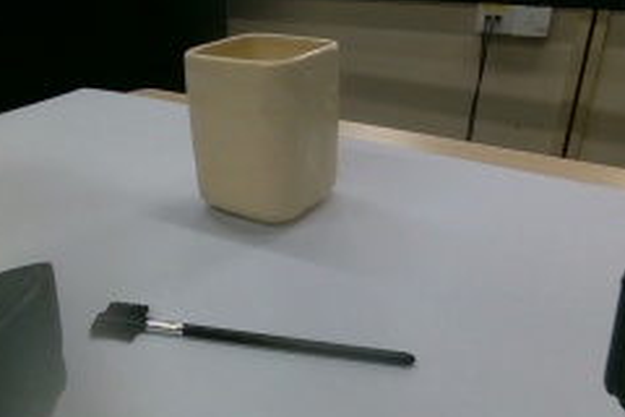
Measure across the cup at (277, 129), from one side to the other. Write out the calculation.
True span: about 9.9 cm
Edge pixels: (191, 129), (337, 129)
Span in pixels = 337 - 191 = 146 px
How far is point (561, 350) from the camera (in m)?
0.272
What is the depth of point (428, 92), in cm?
158.3
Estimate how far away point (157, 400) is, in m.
0.251
